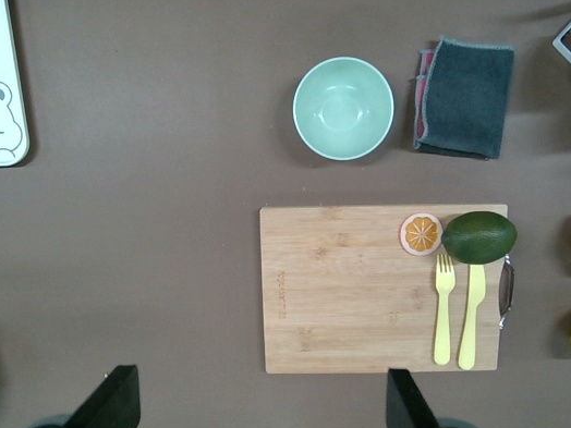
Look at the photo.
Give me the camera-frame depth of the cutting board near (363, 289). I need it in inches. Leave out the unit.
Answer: 22.6
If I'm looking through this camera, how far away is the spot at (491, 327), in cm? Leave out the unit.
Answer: 57.3
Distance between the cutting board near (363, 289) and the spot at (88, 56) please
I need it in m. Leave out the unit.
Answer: 0.481
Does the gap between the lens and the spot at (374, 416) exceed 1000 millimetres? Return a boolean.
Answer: false
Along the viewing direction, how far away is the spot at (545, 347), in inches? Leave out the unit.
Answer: 23.1
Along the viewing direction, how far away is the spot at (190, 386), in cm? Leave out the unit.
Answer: 62.0
